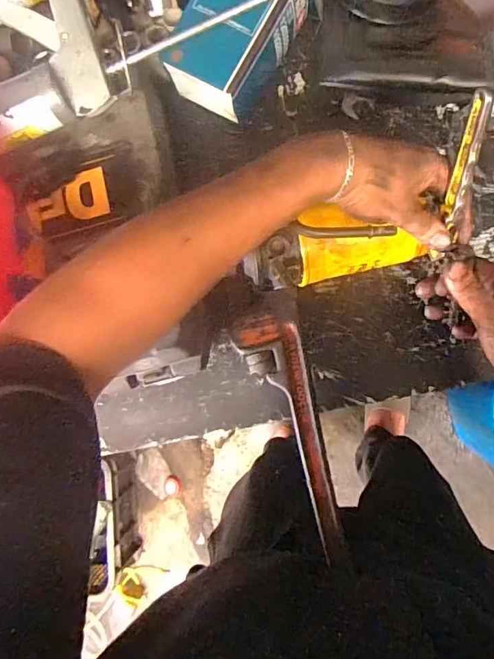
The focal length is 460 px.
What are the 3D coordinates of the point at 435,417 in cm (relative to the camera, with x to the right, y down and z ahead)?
(53.5, 23.8, 133.3)

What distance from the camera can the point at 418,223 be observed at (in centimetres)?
34.5

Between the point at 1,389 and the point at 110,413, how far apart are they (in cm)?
28.1

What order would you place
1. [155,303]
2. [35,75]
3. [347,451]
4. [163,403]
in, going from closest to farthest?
[155,303] < [35,75] < [163,403] < [347,451]

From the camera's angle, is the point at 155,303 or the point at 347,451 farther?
the point at 347,451

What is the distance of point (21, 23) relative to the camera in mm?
364

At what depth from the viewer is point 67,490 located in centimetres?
25.6

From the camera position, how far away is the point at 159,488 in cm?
148.2

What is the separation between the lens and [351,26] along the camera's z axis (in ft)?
1.36

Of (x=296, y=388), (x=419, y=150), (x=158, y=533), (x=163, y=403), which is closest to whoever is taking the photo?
(x=419, y=150)

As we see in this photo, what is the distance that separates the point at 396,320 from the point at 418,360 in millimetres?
45

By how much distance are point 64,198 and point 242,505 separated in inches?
19.28

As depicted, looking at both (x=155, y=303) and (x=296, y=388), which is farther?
(x=296, y=388)

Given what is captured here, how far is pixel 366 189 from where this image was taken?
0.32 meters

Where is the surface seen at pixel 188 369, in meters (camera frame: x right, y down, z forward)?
(-0.053, 0.034, 0.441)

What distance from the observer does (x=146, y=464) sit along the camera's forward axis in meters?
1.49

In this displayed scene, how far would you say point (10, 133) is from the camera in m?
0.38

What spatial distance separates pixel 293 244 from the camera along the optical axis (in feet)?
1.24

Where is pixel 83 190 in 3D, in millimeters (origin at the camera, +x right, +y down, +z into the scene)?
(-152, -131, 420)

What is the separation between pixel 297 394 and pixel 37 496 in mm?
264

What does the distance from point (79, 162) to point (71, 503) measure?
30.3cm

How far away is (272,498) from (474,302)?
1.416 ft

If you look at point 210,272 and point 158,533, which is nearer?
point 210,272
